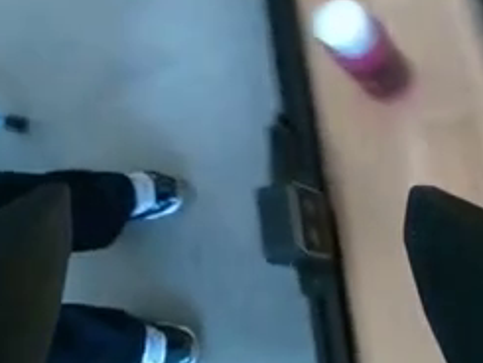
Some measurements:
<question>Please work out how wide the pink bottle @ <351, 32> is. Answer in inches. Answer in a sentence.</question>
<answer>The estimated width of the pink bottle @ <351, 32> is 1.2 in.</answer>
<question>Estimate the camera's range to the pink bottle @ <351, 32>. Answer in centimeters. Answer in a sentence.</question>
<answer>From the lens, the pink bottle @ <351, 32> is about 34.1 cm away.</answer>
